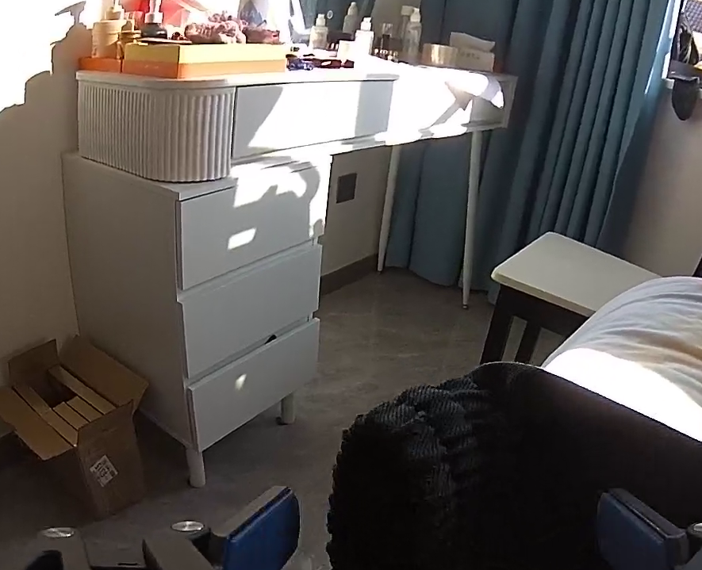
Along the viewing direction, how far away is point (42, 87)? 981 millimeters
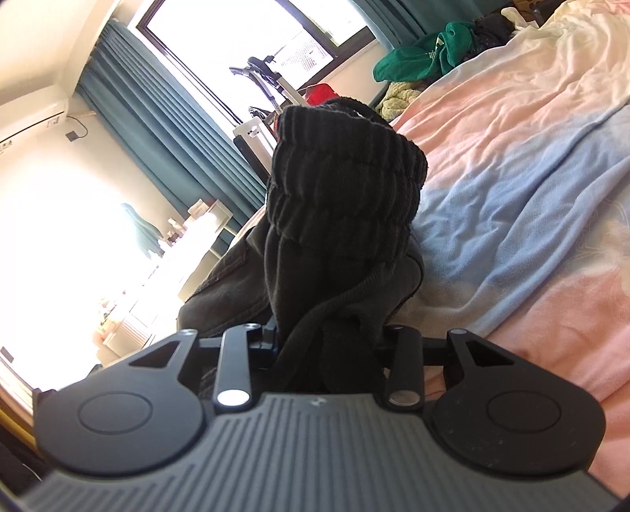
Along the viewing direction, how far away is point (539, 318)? 140 millimeters
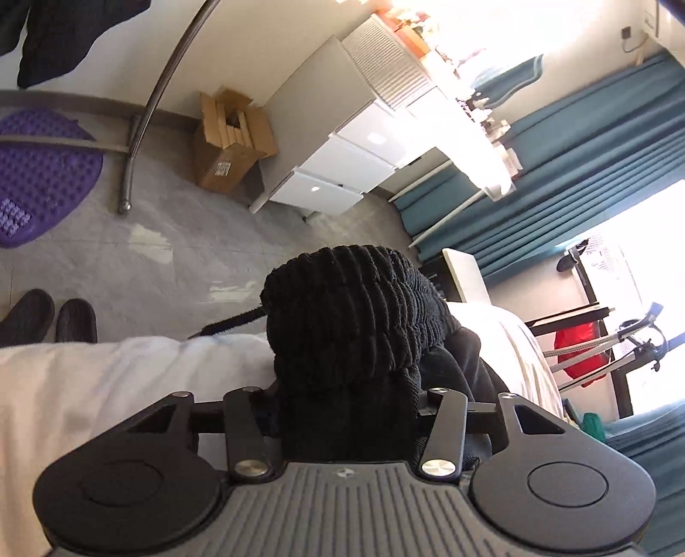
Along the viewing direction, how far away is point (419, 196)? 2010 millimeters
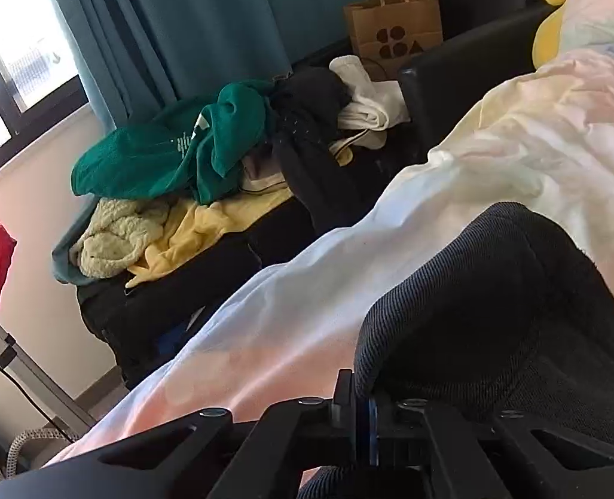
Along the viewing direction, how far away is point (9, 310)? 1213 millimeters
